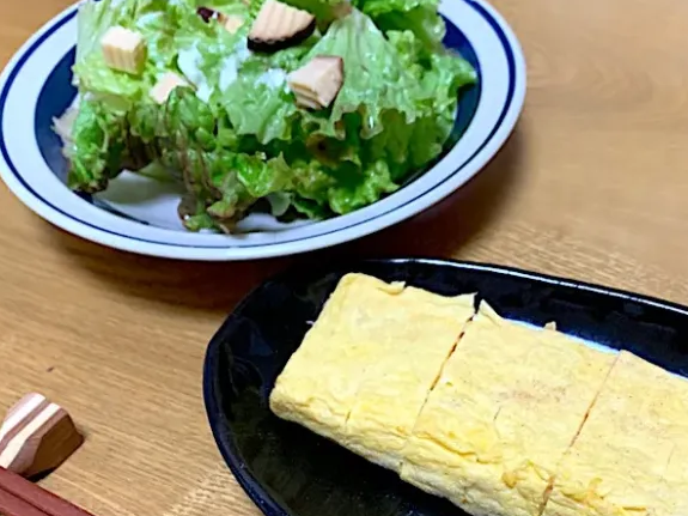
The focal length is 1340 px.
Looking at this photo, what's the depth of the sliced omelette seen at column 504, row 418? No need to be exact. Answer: Roughly 14 inches
